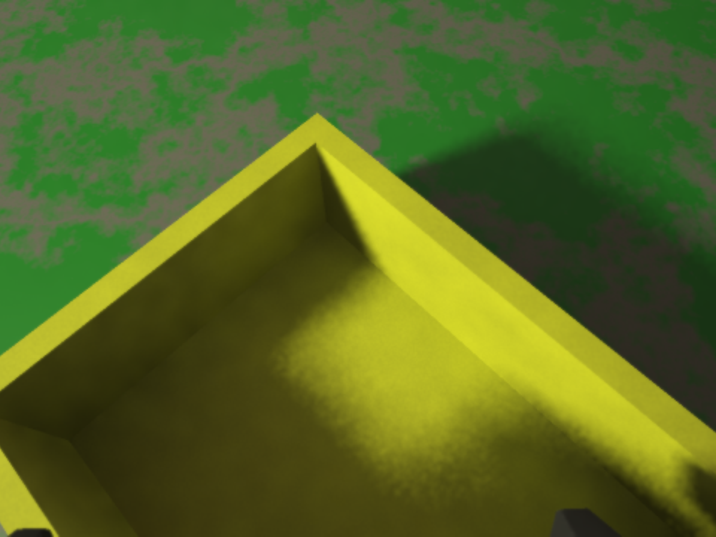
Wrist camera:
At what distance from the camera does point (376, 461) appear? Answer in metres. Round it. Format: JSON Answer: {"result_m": 0.17}
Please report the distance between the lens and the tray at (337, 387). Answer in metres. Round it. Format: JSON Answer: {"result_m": 0.18}
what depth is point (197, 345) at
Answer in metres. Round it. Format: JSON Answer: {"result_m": 0.19}
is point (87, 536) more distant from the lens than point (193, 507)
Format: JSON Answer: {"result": false}
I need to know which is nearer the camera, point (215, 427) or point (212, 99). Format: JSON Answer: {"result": "point (215, 427)"}
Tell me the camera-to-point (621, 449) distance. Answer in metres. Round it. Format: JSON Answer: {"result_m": 0.15}
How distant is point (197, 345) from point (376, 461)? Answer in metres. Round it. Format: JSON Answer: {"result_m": 0.07}
